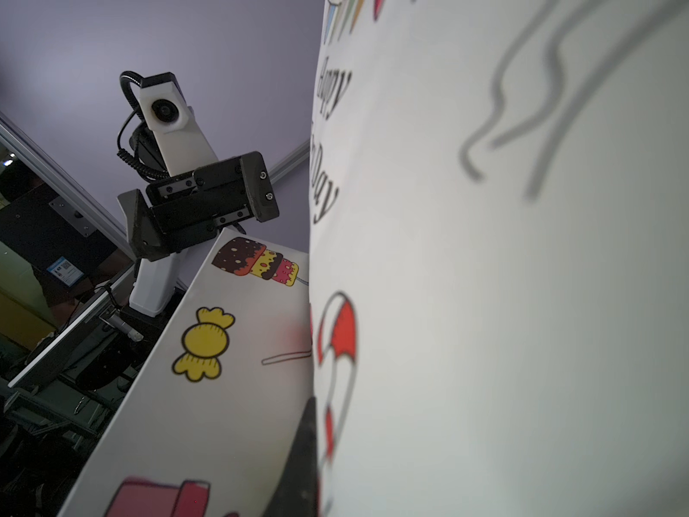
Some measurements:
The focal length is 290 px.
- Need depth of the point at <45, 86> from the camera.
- About 53.6 cm.
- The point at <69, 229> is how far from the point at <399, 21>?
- About 98.8 cm.
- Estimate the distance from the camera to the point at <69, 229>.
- About 71.0 cm.
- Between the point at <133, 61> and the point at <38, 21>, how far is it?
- About 16.5 cm.
